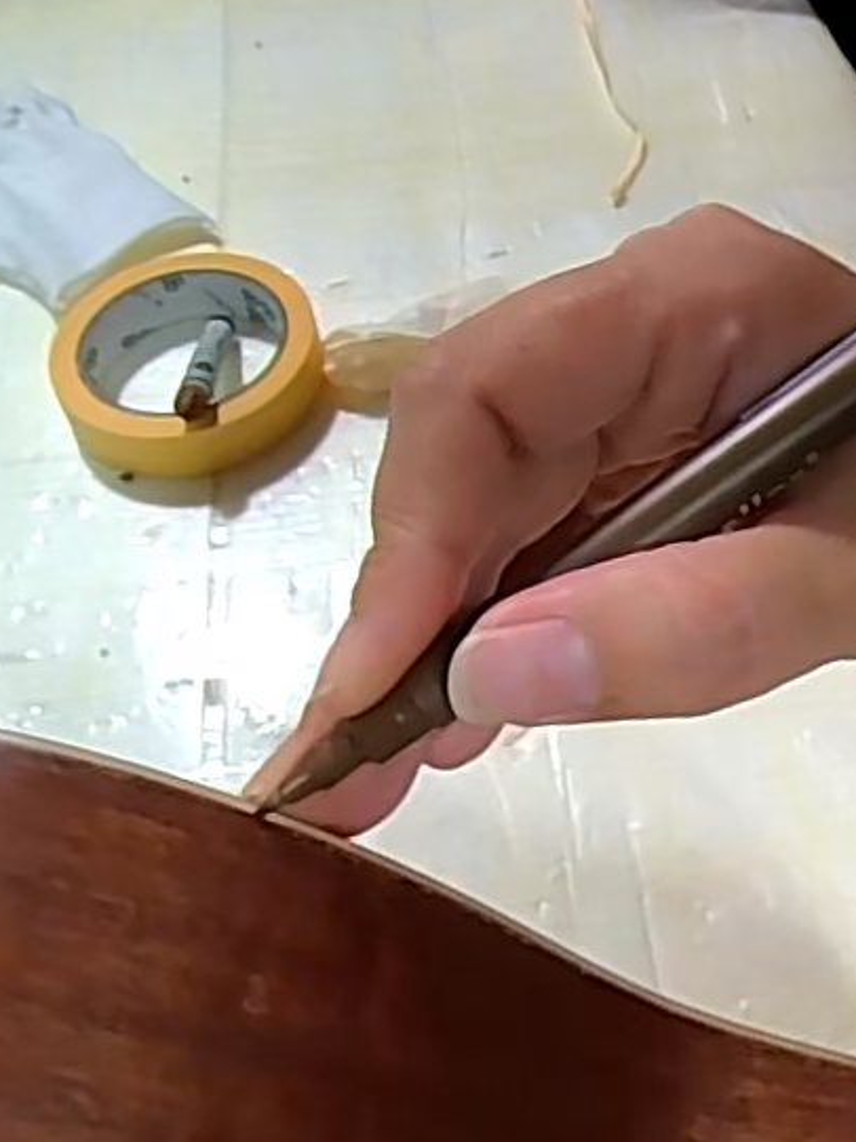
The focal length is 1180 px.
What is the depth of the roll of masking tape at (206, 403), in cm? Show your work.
Endpoints: (48, 364), (323, 364)
Real size ≈ 10.9 cm
Size in the image = 323 − 48 = 275 px
Distance = focal length × real size / size in the image = 1180 × 10.9 / 275 = 46.8 cm
